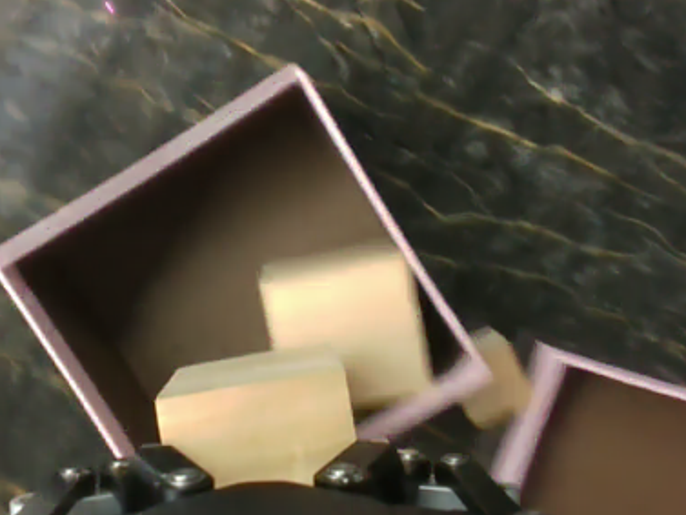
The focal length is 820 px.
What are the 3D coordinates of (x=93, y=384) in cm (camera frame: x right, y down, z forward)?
(-10.5, 5.4, 34.1)

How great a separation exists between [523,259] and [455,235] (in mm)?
34

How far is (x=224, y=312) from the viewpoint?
397 mm

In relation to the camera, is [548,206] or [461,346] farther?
[548,206]

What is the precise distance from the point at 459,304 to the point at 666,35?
15.8cm

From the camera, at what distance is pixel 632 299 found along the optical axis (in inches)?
16.09

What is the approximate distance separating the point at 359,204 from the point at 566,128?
10.4 centimetres

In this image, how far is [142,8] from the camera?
14.97 inches

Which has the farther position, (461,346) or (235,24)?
(235,24)

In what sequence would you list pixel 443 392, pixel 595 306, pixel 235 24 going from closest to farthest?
pixel 443 392 < pixel 235 24 < pixel 595 306

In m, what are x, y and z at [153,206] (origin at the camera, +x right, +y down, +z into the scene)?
(-0.091, -0.024, 0.389)

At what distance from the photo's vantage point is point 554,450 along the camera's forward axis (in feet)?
1.349

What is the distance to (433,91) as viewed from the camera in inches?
15.44

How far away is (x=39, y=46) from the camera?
380 millimetres

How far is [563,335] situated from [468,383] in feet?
0.288

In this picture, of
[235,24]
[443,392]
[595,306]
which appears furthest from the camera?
[595,306]

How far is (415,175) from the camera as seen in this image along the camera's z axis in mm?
397

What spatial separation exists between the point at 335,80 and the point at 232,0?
62 millimetres

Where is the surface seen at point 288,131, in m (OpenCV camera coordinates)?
(-0.026, -0.060, 0.388)

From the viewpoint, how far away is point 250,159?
388mm

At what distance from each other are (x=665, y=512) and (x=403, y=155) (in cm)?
21.4

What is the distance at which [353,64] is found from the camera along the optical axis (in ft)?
1.275
